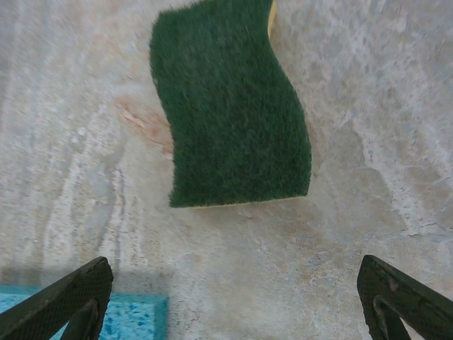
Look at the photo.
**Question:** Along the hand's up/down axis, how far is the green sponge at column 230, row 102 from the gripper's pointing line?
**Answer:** 1.7 inches up

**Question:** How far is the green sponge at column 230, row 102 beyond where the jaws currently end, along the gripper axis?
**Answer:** 2.5 inches

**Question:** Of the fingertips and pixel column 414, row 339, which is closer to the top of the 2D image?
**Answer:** the fingertips

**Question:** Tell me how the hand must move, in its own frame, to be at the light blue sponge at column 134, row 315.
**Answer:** 1.9 inches to the left / 2.0 inches down / 0.8 inches forward

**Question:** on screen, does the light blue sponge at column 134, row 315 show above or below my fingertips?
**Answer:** below

